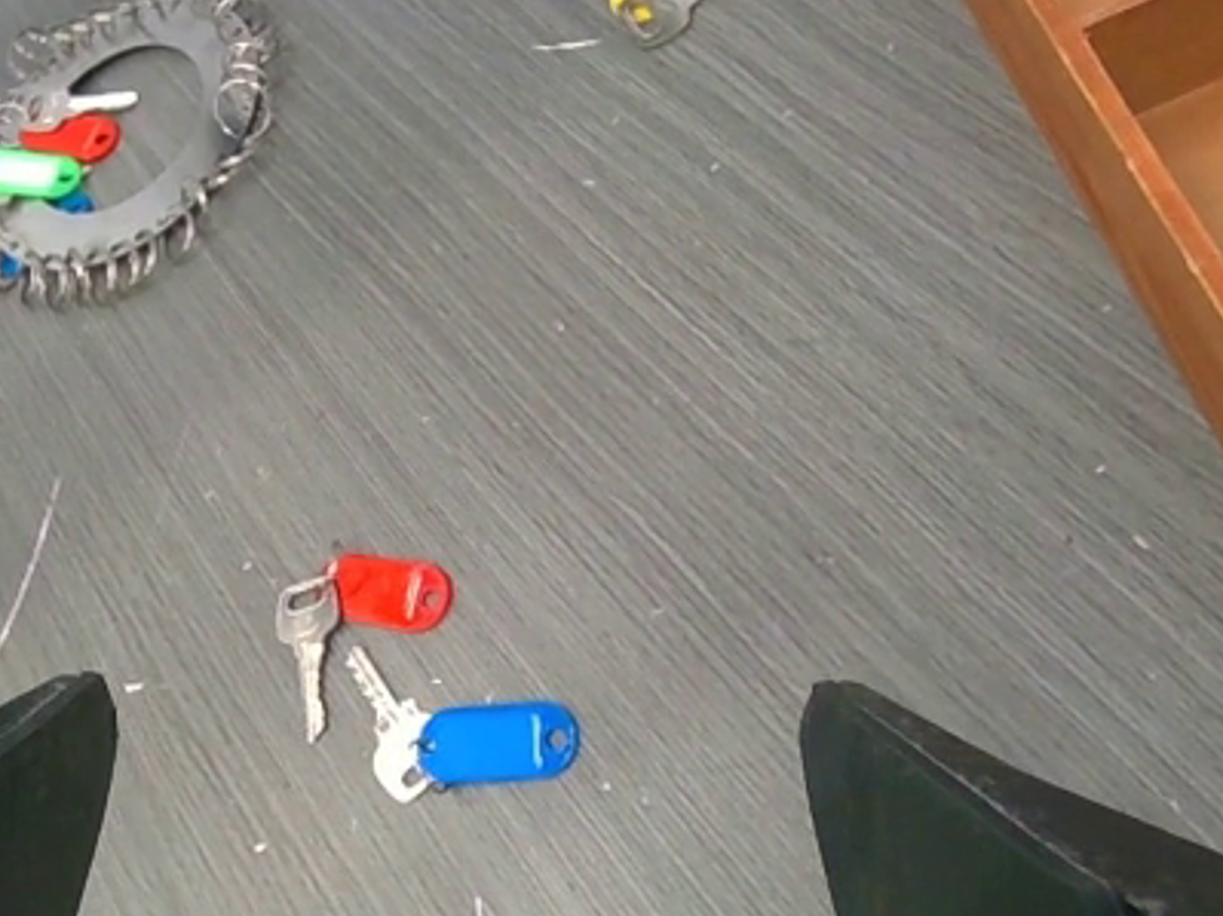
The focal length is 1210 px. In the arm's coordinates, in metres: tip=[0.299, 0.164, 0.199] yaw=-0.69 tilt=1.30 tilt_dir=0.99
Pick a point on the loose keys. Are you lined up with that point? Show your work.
Loose keys: at (381, 595)
Spot straight below the gripper: (731, 895)
Error right in the picture ≈ -0.101 m
Error up in the picture ≈ 0.096 m
Picture right, in the arm's axes = (cos(yaw), sin(yaw)) = (cos(-0.69), sin(-0.69)) = (0.771, -0.637)
Picture up, in the arm's axes = (-sin(yaw), cos(yaw)) = (0.637, 0.771)
Move = error right × picture right + error up × picture up = -0.101 × (0.771, -0.637) + 0.096 × (0.637, 0.771) = (-0.017, 0.138) m
New position = tip + move = (0.299, 0.164) + (-0.017, 0.138) = (0.282, 0.302) m
Distance to move = √((-0.017)² + 0.138²) = 0.139 m
Lined up (within 0.02 m)? 0.139 ≥ 0.02, so no
